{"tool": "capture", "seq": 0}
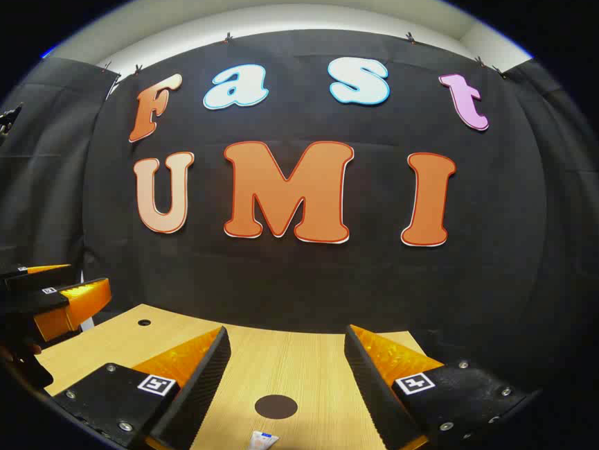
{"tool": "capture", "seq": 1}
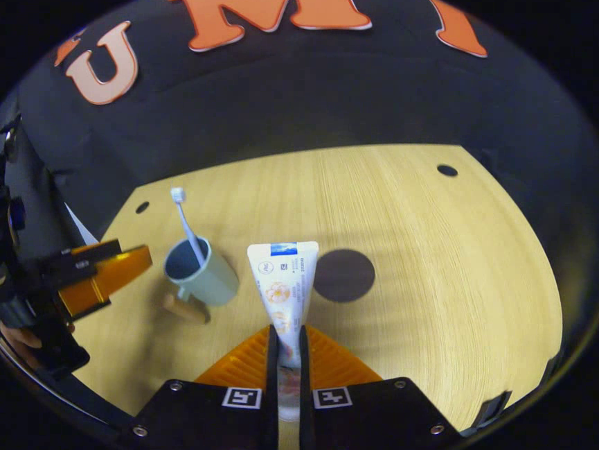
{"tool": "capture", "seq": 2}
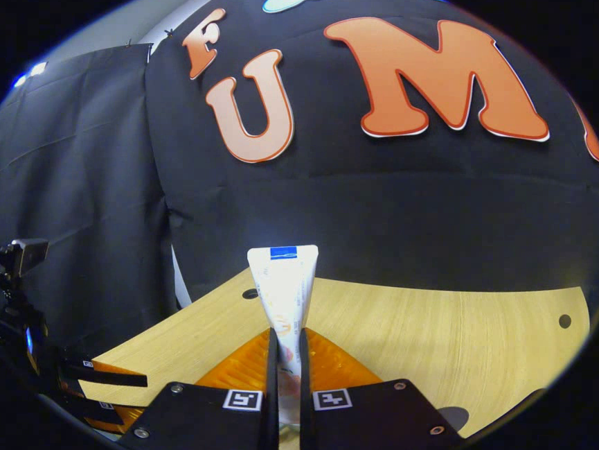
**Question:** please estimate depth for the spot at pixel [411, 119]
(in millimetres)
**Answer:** 320 millimetres

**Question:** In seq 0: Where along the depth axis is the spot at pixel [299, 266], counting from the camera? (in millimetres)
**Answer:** 673 millimetres

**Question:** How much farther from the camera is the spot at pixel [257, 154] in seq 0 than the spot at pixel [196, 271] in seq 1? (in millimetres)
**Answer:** 306 millimetres

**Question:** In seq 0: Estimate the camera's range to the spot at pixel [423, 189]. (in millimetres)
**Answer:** 582 millimetres

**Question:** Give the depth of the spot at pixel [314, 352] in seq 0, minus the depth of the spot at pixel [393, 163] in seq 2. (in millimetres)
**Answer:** 191 millimetres

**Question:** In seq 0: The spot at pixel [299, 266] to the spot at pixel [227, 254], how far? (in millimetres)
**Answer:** 241 millimetres

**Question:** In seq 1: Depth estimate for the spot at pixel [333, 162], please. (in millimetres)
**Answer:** 561 millimetres

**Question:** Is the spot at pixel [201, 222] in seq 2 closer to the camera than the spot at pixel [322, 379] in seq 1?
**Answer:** Nope

